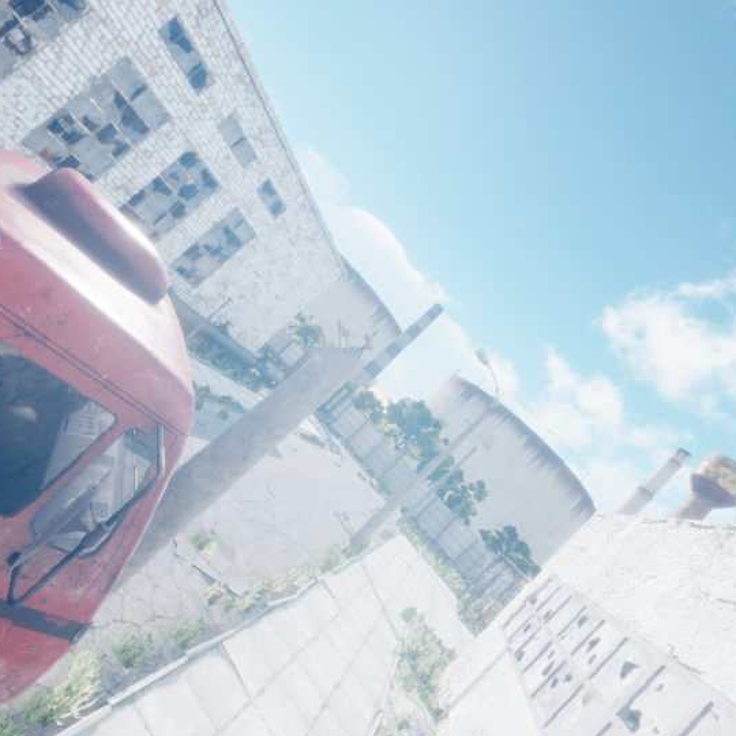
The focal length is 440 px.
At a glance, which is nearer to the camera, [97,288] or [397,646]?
[97,288]

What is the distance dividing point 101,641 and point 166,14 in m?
20.6

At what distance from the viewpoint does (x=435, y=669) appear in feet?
47.2

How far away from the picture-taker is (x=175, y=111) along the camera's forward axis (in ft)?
63.3

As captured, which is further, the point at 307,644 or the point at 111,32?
the point at 111,32

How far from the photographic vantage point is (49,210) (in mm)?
2626

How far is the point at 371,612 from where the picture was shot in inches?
562

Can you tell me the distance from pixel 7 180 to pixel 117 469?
6.74 feet

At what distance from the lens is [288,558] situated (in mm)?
12180

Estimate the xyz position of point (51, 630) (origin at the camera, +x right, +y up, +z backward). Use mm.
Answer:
(-1824, -1513, -2529)

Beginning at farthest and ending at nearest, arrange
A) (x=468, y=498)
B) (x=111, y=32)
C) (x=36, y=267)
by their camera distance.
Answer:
1. (x=468, y=498)
2. (x=111, y=32)
3. (x=36, y=267)

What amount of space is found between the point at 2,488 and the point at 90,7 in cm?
1907

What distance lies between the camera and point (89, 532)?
6.49 feet

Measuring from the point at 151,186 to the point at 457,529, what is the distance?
42.1 meters

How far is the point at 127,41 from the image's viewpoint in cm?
1643

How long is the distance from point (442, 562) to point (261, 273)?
28.1m

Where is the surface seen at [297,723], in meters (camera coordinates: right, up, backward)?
(-1.17, -5.93, -7.27)

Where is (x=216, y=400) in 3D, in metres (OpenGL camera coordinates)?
(-6.46, -1.38, -18.64)

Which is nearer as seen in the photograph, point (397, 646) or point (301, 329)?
point (397, 646)

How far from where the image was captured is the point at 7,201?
222cm

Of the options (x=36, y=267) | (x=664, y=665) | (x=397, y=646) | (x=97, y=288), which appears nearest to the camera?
(x=36, y=267)

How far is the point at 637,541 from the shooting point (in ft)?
36.0

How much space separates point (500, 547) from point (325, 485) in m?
31.7
